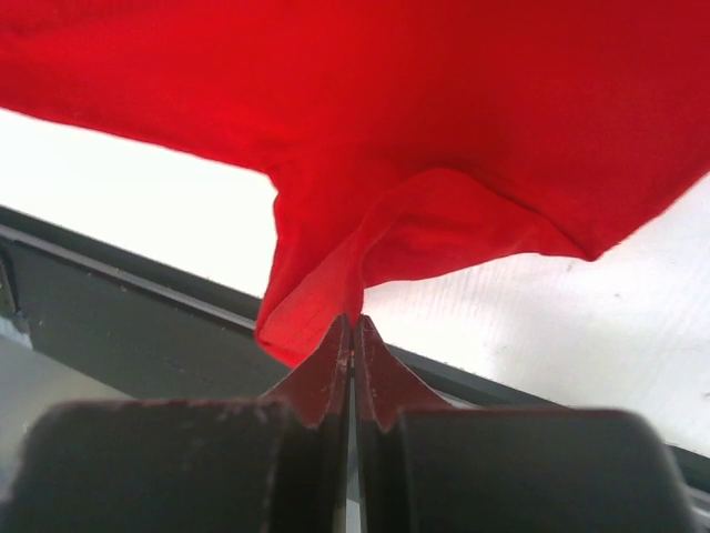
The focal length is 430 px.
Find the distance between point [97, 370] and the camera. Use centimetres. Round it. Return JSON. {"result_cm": 43}
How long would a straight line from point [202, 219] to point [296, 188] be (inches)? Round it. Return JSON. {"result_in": 3}
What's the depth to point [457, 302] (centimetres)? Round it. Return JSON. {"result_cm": 27}
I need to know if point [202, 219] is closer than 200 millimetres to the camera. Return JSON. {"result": false}
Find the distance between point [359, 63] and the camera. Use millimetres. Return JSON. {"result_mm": 224}
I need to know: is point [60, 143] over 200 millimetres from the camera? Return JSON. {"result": true}
